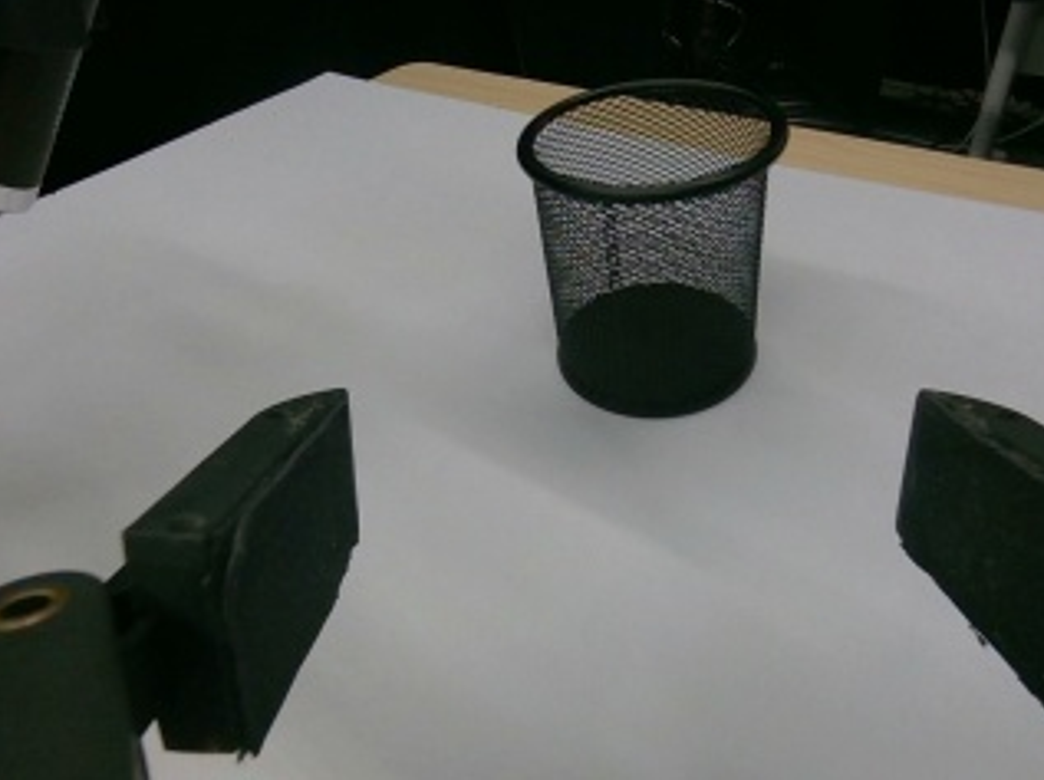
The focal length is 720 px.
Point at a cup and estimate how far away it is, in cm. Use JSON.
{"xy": [653, 251], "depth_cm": 22.6}
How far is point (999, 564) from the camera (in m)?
0.077
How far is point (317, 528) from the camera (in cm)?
8.2
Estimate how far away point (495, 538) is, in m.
0.244
